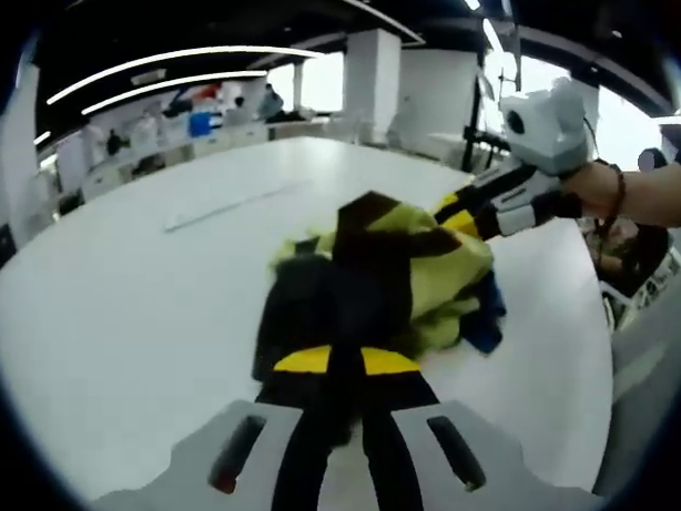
Estimate the camera's range to the spot at <250, 113>. (Unit: mm)
2764

Estimate the camera's range to the spot at <277, 208>. (Unit: mm)
346

Estimate the camera's range to the spot at <339, 138>. (Unit: mm)
2388

